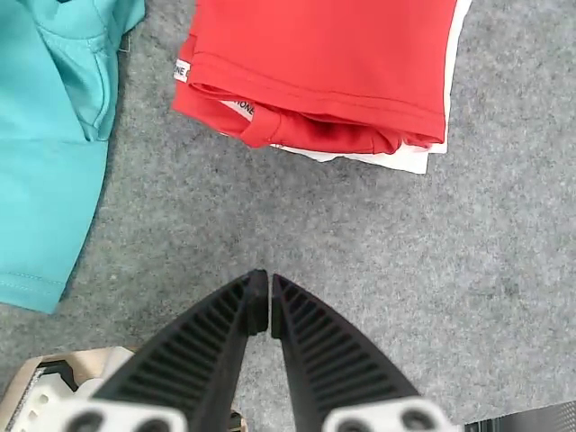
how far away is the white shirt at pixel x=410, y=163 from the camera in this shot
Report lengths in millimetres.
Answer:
roughly 272 millimetres
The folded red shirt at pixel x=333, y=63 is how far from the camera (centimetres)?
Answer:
roughly 21.5 centimetres
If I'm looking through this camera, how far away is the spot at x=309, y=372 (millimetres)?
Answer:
roughly 90 millimetres
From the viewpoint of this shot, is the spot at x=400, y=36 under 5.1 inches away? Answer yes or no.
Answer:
no
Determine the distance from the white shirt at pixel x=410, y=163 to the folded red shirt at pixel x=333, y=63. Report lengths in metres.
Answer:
roughly 0.093 metres
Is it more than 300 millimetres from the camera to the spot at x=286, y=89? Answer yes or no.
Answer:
no
